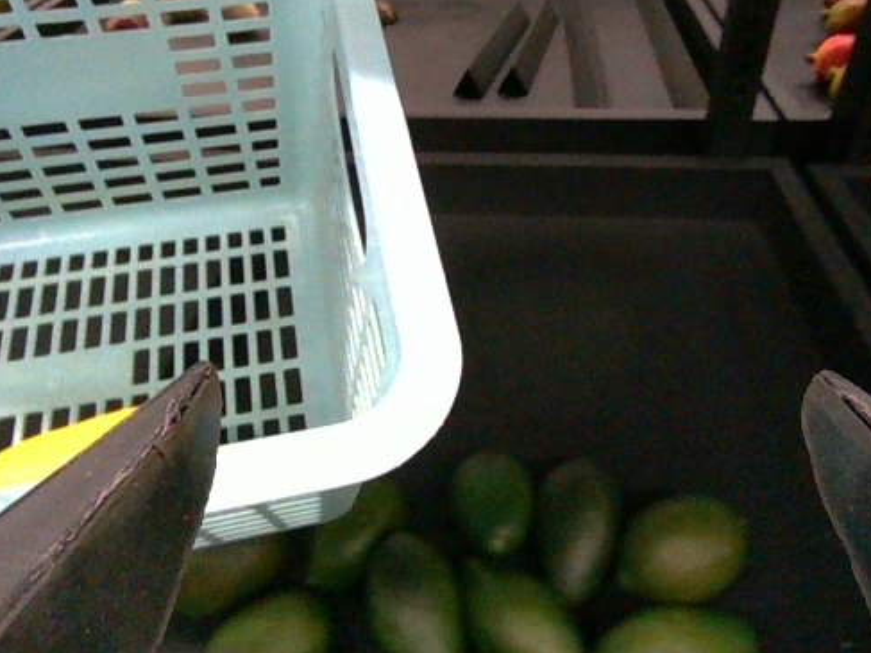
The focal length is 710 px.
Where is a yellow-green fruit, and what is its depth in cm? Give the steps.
Position in the image: (287, 623)
Edges: (226, 622), (329, 622)
Size in pixels = 329 - 226 = 103 px
Actual size: about 5.5 cm
Depth = focal length * actual size / size in pixels = 710 * 5.5 / 103 = 37.9 cm
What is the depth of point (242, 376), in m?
0.40
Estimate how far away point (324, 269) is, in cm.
42.3
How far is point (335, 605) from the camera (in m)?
0.42
